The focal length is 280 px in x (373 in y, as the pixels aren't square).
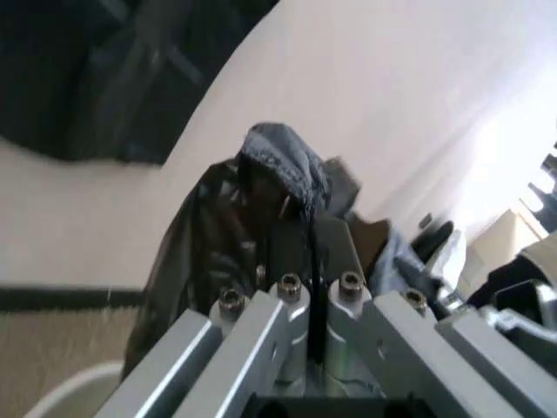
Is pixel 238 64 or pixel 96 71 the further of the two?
pixel 238 64

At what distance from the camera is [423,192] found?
146.1cm

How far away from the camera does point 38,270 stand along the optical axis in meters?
0.49

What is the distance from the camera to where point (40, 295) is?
0.52 metres

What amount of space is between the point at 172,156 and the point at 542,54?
5.000 ft

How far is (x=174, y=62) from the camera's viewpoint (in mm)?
353

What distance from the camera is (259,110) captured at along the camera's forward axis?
1.784ft

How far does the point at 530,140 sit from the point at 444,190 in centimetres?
91.5

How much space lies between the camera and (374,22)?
0.57 meters

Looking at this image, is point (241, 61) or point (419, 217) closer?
point (241, 61)

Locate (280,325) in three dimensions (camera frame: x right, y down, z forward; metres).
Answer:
(0.001, 0.024, 0.080)

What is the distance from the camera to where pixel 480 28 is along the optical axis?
802 mm

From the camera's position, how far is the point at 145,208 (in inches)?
21.15

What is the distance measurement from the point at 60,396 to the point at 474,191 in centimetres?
243.0

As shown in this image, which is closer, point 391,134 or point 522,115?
point 391,134

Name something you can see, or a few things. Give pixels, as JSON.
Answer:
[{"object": "film", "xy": [218, 244]}]

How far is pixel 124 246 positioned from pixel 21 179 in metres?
0.20

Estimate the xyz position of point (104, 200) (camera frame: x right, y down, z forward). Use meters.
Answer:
(-0.296, -0.015, 0.477)
